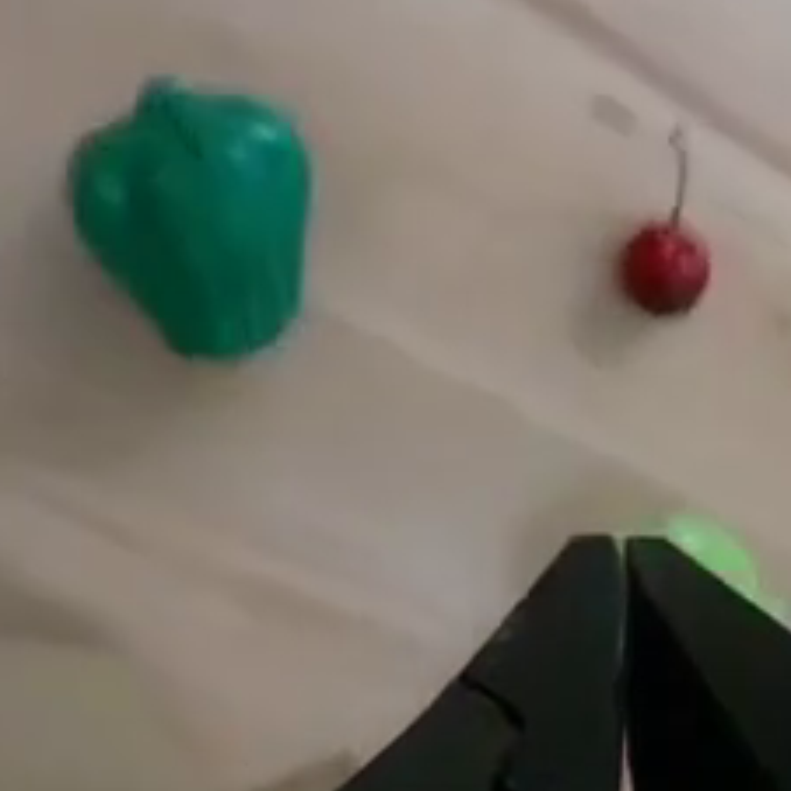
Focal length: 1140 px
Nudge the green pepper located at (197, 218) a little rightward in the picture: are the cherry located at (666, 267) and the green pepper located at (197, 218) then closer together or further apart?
closer together

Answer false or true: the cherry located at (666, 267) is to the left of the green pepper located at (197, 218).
false

